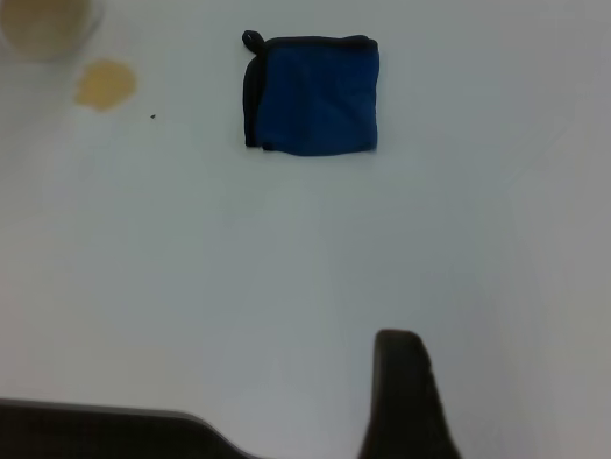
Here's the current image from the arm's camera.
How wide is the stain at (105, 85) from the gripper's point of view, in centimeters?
5.0 cm
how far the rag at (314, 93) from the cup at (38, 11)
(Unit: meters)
0.251 m
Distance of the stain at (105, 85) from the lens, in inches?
23.9 in
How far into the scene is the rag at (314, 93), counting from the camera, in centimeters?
57.8 cm
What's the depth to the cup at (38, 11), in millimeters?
617 mm
